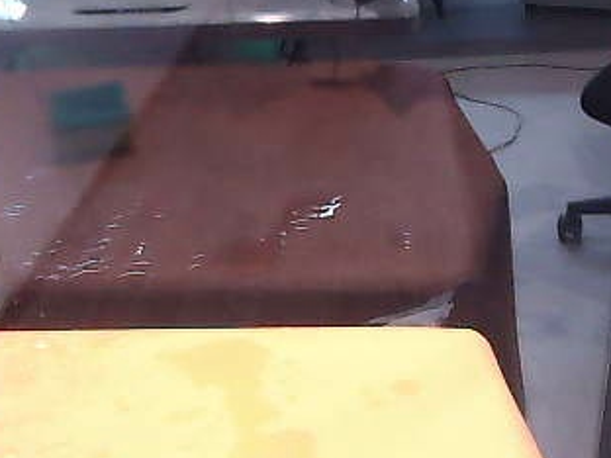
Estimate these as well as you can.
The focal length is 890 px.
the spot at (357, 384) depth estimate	45.8 cm.
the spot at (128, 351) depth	49.5 cm.
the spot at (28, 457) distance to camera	41.8 cm.
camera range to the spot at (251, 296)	55.7 cm.
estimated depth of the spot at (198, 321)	55.3 cm.
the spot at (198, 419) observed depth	43.7 cm.
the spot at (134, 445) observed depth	42.2 cm.
